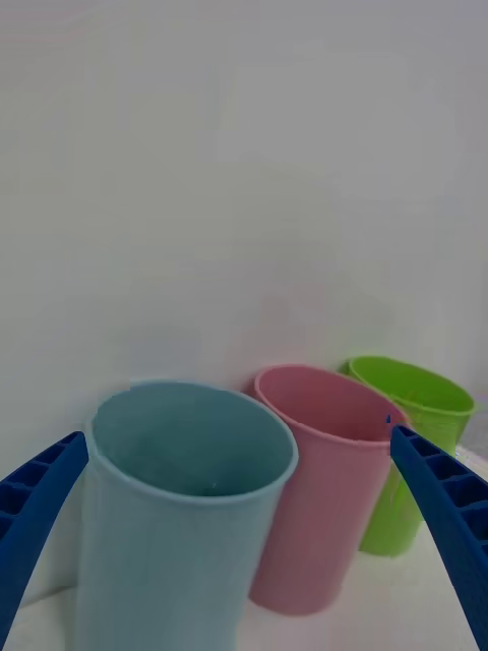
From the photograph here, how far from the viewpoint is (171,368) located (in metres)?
0.386

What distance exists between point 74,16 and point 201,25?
0.094 metres

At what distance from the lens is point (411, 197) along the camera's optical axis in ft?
1.711

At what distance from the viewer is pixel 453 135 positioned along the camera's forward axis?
0.531 m

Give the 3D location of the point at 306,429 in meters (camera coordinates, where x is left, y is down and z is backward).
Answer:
(-0.057, 0.091, -0.357)

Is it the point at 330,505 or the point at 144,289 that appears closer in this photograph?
the point at 144,289

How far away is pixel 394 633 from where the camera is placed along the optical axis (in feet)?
1.409

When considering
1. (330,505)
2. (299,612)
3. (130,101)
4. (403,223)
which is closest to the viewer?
(130,101)

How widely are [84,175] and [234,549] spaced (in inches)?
11.29

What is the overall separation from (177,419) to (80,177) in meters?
0.228

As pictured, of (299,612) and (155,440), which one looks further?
(299,612)

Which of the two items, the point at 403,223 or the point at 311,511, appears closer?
the point at 311,511

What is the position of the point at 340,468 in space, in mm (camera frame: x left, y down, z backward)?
(-88, 128, -361)

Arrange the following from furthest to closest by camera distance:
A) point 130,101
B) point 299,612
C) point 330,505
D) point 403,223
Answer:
point 403,223 → point 299,612 → point 330,505 → point 130,101

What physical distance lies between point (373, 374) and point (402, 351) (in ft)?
0.311

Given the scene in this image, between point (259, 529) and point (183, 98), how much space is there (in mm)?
332

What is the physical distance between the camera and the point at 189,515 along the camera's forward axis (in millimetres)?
250

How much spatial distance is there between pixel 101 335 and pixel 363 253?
33.4 centimetres

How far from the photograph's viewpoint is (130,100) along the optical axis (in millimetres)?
287

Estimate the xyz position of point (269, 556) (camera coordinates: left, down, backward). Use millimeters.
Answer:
(-28, 234, -405)

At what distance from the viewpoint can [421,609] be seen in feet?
1.520

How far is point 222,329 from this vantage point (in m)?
0.407

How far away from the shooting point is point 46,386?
1.047ft
